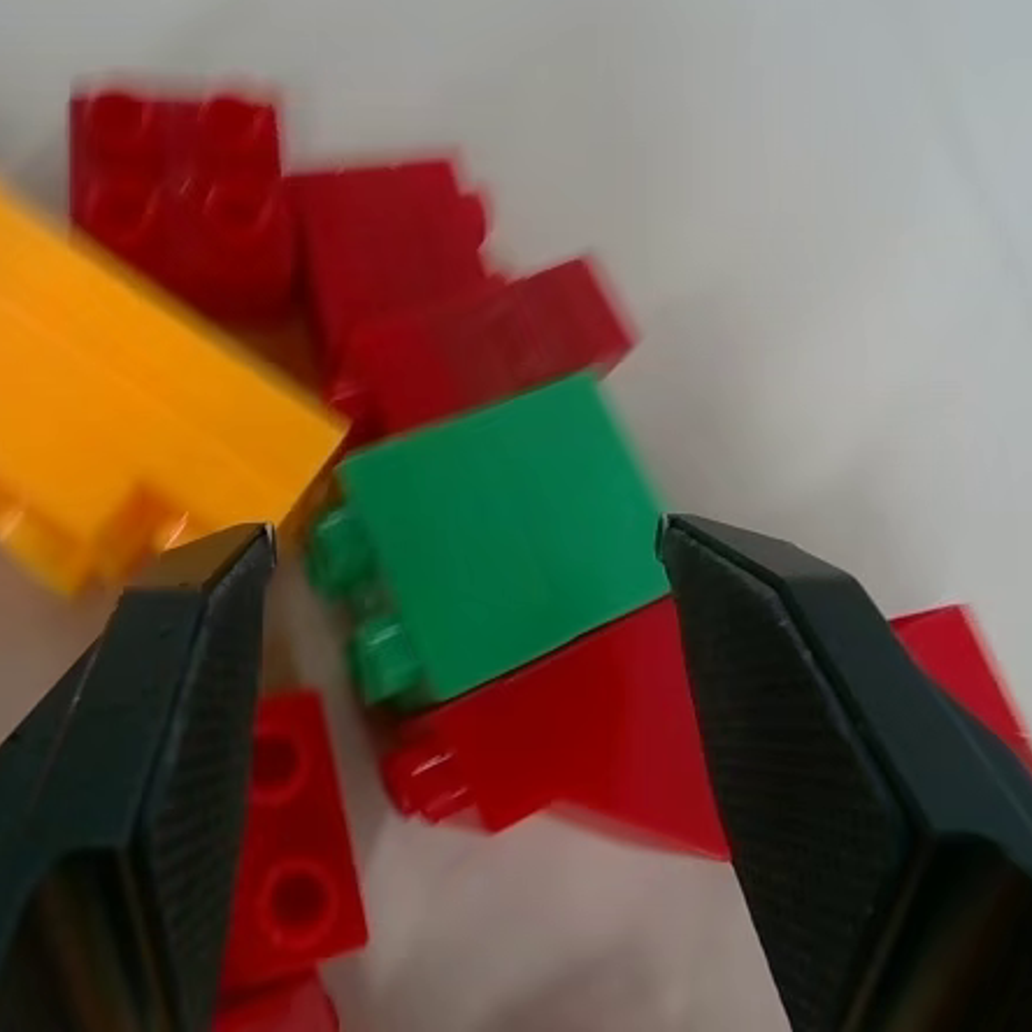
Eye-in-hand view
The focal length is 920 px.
> From the camera's view, compared with the yellow-orange brick at (75, 417), is the green block at (493, 531) right or left?
right
> The green block at (493, 531) wider than 8 centimeters? Yes or no?
no
